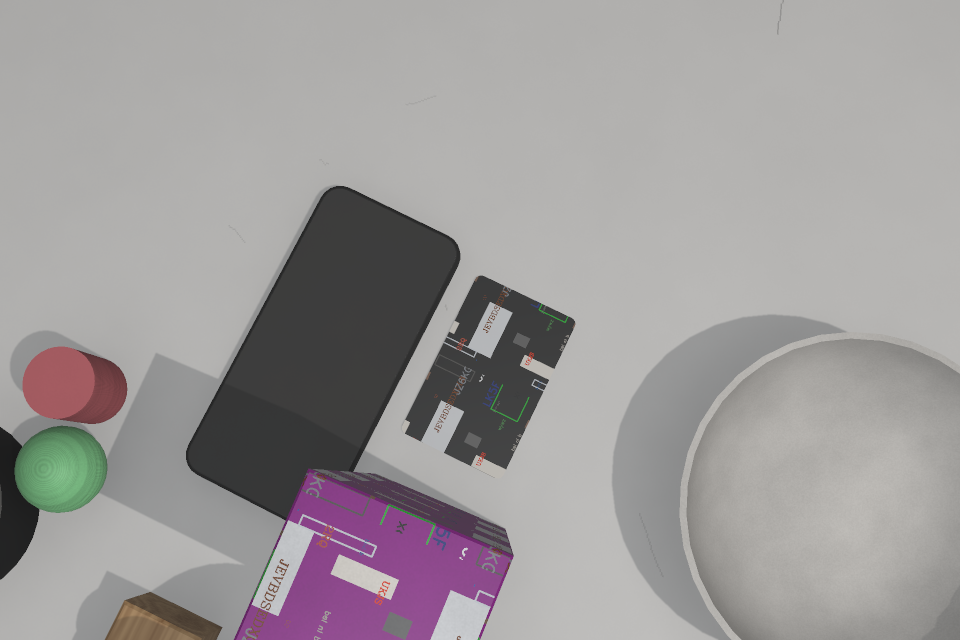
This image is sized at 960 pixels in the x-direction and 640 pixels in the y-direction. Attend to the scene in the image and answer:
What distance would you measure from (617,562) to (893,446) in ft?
0.465

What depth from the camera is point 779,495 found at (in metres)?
0.493

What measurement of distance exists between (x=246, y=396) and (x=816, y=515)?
0.903 ft

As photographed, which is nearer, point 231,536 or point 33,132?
point 231,536

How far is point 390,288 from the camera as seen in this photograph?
50.6 centimetres

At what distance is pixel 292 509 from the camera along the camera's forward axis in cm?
31.3

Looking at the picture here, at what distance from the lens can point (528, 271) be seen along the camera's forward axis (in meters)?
0.515

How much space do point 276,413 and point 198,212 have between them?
0.110m

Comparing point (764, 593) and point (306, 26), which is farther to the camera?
point (306, 26)

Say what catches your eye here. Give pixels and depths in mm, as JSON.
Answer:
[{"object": "bowl", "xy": [830, 494], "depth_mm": 493}, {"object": "ball", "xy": [60, 469], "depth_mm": 465}]

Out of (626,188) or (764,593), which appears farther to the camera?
(626,188)

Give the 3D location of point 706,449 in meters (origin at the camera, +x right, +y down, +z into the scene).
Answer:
(0.102, 0.059, 0.473)

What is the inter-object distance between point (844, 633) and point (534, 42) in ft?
1.052

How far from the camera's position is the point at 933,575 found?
480 mm

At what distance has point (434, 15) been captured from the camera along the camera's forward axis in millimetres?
536

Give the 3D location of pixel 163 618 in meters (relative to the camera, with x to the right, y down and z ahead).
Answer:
(-0.138, 0.130, 0.457)

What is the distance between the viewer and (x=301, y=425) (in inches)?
19.55

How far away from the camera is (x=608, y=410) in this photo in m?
0.504
